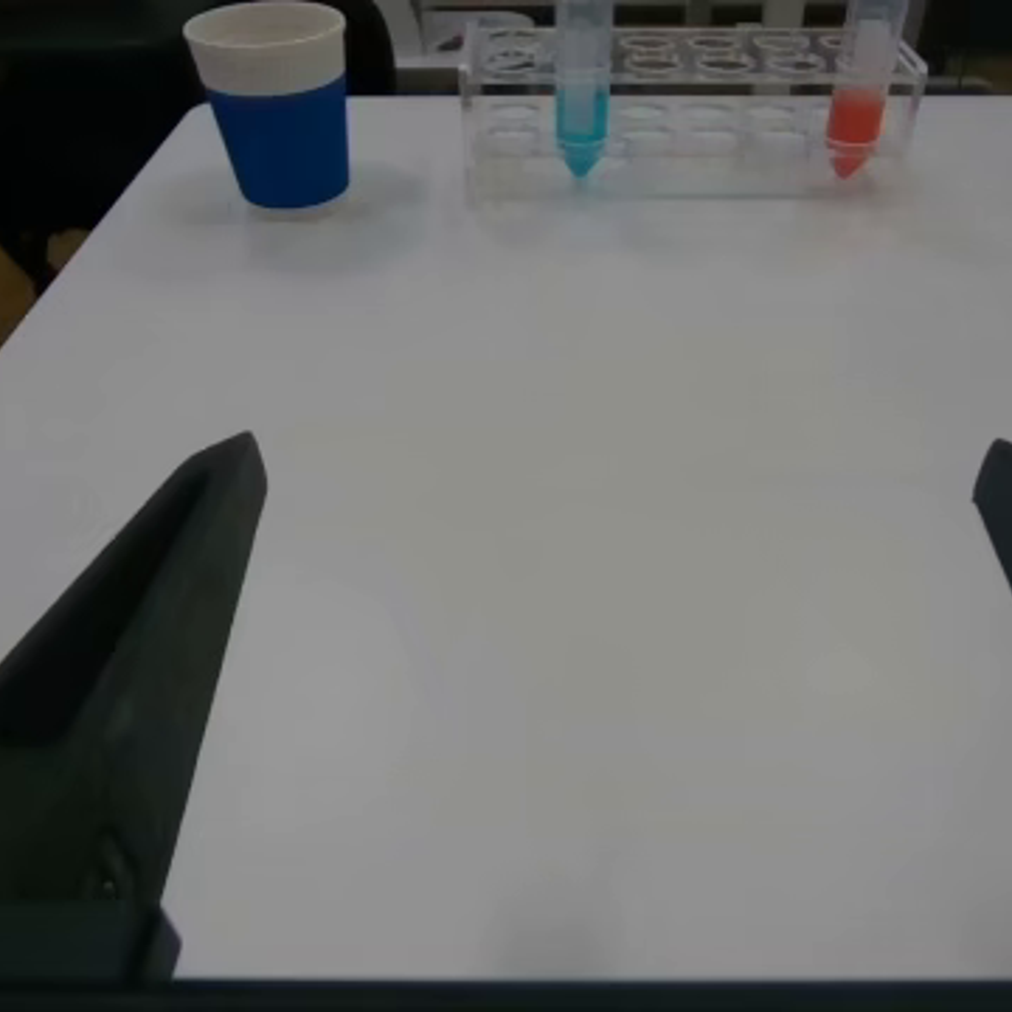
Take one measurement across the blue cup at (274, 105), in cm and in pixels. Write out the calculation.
Actual size ≈ 6.4 cm
Endpoints: (211, 107), (343, 104)
Size in pixels = √((343 - 211)² + (107 - 104)²) = 132 px
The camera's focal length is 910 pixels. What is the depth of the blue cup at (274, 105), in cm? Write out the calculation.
Distance = focal length × actual size / size in pixels = 910 × 6.4 / 132 = 44.1 cm
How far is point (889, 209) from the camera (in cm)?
49.5
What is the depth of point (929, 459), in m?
0.344
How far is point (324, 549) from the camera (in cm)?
31.0
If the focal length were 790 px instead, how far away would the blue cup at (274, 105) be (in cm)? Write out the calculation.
Distance = focal length × actual size / size in pixels = 790 × 6.4 / 132 = 38.3 cm
